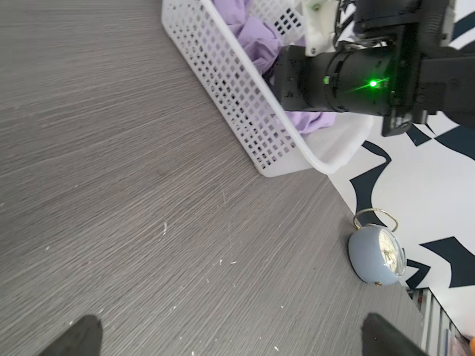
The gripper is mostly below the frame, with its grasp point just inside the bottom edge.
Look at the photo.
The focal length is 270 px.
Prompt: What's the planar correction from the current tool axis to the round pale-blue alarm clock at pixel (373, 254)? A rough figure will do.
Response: right by 22 centimetres, then down by 19 centimetres

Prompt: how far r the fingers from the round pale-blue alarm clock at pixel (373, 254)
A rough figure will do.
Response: 39 centimetres

